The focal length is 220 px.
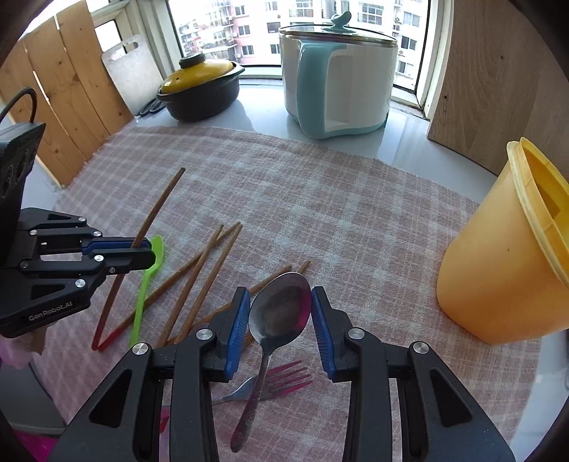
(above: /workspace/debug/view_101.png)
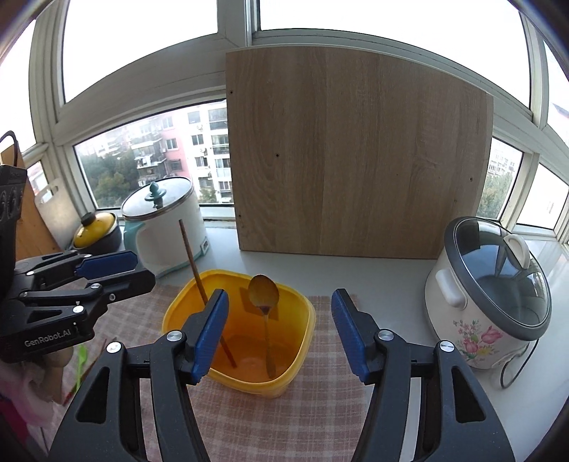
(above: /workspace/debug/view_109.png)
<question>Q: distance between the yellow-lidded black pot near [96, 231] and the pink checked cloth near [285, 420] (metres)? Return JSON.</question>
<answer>{"estimate_m": 0.580}</answer>
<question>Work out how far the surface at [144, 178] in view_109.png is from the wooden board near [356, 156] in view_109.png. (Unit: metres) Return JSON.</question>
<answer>{"estimate_m": 0.587}</answer>
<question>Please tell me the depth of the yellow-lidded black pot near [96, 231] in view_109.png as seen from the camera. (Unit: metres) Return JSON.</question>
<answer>{"estimate_m": 0.416}</answer>
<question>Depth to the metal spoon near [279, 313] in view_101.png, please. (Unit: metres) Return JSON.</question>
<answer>{"estimate_m": 0.117}</answer>
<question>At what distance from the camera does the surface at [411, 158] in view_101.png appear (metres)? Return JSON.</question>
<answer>{"estimate_m": 0.256}</answer>
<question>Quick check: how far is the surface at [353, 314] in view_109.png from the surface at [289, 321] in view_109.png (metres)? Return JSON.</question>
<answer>{"estimate_m": 0.177}</answer>
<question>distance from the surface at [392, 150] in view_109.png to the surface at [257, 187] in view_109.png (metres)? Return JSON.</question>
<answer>{"estimate_m": 0.260}</answer>
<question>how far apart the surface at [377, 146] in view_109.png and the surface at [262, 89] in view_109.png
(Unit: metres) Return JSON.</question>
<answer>{"estimate_m": 0.222}</answer>
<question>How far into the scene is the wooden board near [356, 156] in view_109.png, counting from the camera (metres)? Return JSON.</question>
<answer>{"estimate_m": 0.350}</answer>
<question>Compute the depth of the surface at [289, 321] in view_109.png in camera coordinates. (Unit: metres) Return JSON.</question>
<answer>{"estimate_m": 0.253}</answer>
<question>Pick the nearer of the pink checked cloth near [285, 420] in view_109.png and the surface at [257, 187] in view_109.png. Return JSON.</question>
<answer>{"estimate": "pink checked cloth near [285, 420] in view_109.png"}</answer>
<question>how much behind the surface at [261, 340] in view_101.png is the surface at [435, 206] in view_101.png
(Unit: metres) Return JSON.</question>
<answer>{"estimate_m": 0.096}</answer>
